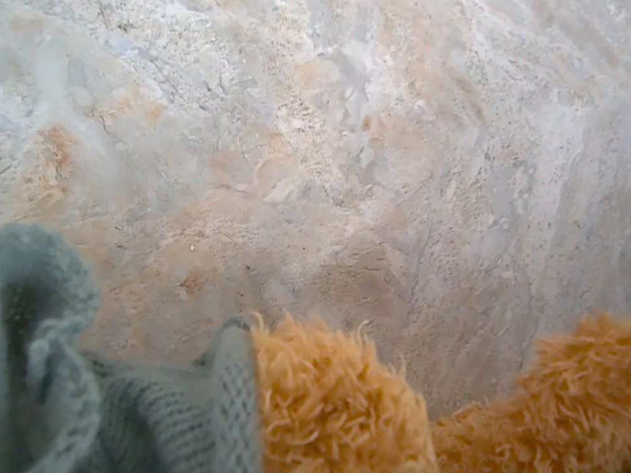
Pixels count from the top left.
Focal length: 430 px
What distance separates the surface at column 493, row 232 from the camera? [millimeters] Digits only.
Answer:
202
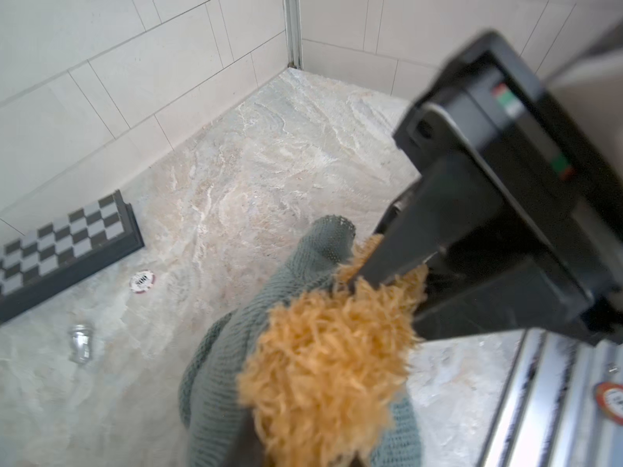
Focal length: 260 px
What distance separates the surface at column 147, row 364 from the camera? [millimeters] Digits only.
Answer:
333
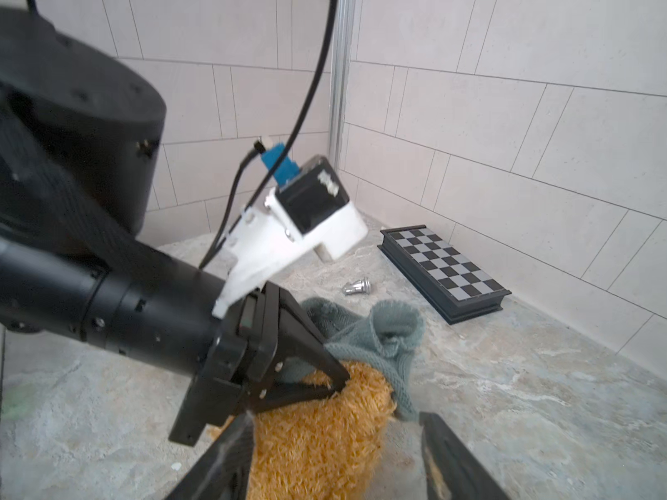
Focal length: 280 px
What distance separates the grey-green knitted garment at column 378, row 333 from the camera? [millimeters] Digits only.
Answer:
205
